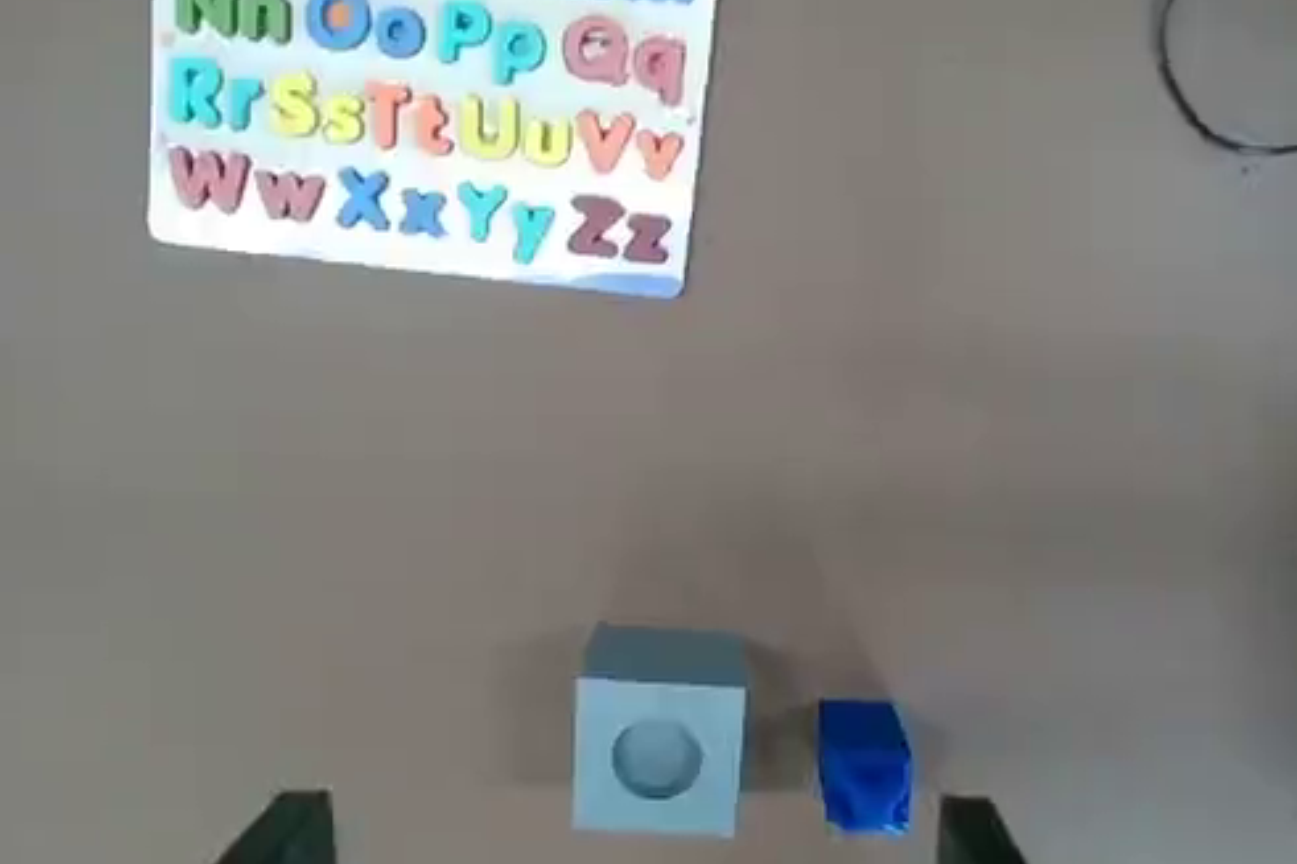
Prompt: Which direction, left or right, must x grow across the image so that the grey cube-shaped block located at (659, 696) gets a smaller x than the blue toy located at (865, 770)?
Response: Right

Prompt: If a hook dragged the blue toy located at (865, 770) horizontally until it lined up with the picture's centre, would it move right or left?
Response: Left

